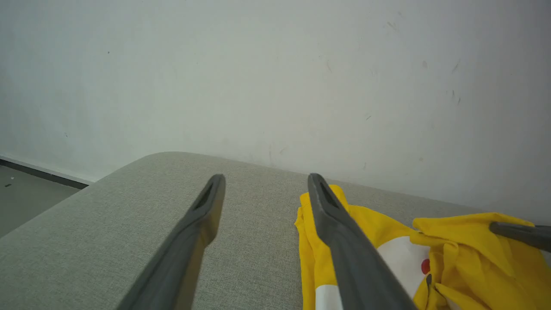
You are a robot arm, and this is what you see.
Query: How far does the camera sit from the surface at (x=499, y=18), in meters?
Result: 0.388 m.
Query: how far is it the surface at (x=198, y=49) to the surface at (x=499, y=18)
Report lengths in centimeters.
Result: 66.7 cm.
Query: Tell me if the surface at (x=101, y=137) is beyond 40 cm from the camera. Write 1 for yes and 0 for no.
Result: 1
